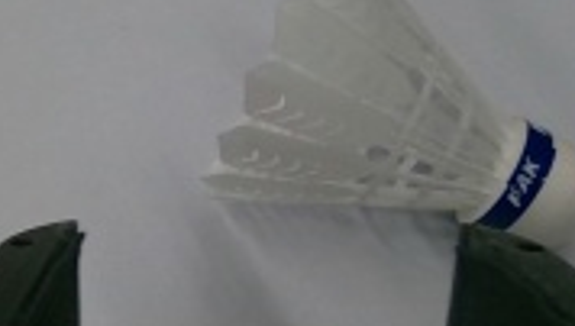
larger camera distance the point at (415, 33) or the point at (214, 217) - the point at (214, 217)
nearest to cam (the point at (224, 88)|the shuttlecock located at (392, 137)) - the shuttlecock located at (392, 137)
the point at (192, 30) distance from viewpoint - 197 millimetres
distance camera to the point at (541, 263) - 90 millimetres
the point at (124, 208)/the point at (172, 30) closer to camera - the point at (124, 208)
d(the shuttlecock located at (392, 137), the point at (415, 33)) - 21 millimetres
